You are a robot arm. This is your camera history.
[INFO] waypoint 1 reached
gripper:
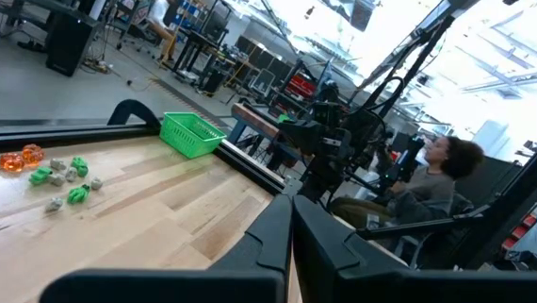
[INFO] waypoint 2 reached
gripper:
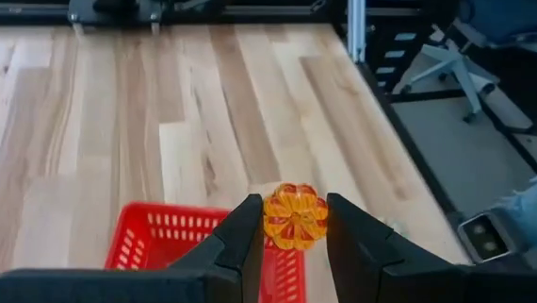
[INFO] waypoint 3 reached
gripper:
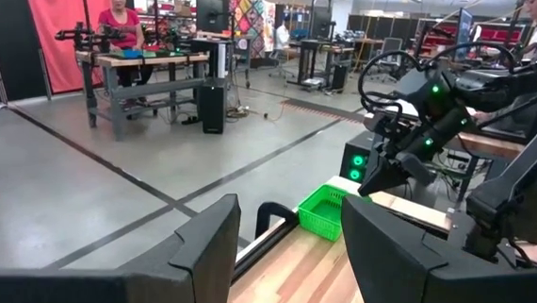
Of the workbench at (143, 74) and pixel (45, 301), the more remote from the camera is the workbench at (143, 74).
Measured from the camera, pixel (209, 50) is 14 ft away.
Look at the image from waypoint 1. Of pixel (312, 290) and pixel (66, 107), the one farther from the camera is pixel (66, 107).
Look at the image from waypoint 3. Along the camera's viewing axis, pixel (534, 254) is 2 ft out.
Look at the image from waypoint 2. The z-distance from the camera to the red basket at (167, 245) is 1 ft.
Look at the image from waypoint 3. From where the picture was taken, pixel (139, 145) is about 11 ft away.
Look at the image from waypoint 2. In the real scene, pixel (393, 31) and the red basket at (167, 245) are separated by 2 ft, point to point.
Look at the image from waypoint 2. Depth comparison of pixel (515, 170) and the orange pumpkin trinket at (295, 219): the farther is pixel (515, 170).
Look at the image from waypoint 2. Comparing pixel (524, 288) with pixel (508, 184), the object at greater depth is pixel (508, 184).
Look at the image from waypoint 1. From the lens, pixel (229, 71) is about 18 ft away.
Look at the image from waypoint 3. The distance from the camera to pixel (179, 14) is 15 ft.
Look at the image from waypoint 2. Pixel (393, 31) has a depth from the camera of 2 ft.
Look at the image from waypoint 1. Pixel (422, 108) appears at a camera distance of 16 ft.
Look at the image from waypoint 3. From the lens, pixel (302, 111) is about 17 ft away.
